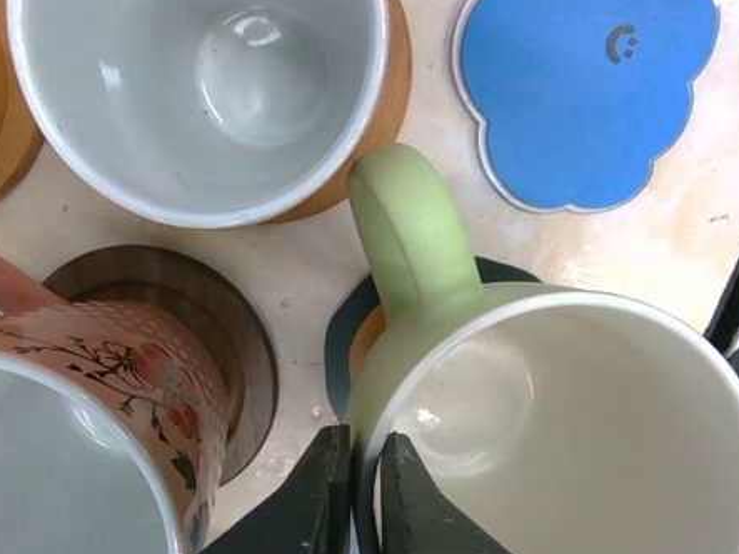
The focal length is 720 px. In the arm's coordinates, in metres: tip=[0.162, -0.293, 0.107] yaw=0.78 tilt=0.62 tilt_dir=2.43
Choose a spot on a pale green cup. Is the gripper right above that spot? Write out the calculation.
Pale green cup: at (573, 412)
Spot straight below the gripper: (377, 353)
Error right in the image ≈ 0.051 m
Error up in the image ≈ -0.003 m
Image right, in the arm's axes = (cos(yaw), sin(yaw)) = (cos(0.78), sin(0.78)) = (0.711, 0.703)
Image up, in the arm's axes = (-sin(yaw), cos(yaw)) = (-0.703, 0.711)
Move = error right × image right + error up × image up = 0.051 × (0.711, 0.703) + (-0.003) × (-0.703, 0.711) = (0.038, 0.034) m
Target = tip + move = (0.162, -0.293) + (0.038, 0.034) = (0.200, -0.259) m
Length of the move = √(0.038² + 0.034²) = 0.051 m
Lined up (within 0.02 m)? 0.051 ≥ 0.02, so no
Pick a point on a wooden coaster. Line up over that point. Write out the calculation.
Wooden coaster: at (140, 274)
Spot straight below the gripper: (377, 353)
Error right in the image ≈ -0.077 m
Error up in the image ≈ 0.025 m
Image right, in the arm's axes = (cos(yaw), sin(yaw)) = (cos(0.78), sin(0.78)) = (0.711, 0.703)
Image up, in the arm's axes = (-sin(yaw), cos(yaw)) = (-0.703, 0.711)
Move = error right × image right + error up × image up = -0.077 × (0.711, 0.703) + 0.025 × (-0.703, 0.711) = (-0.072, -0.036) m
Target = tip + move = (0.162, -0.293) + (-0.072, -0.036) = (0.090, -0.329) m
Length of the move = √((-0.072)² + (-0.036)²) = 0.080 m
Lined up before the move (within 0.02 m)? 0.080 ≥ 0.02, so no
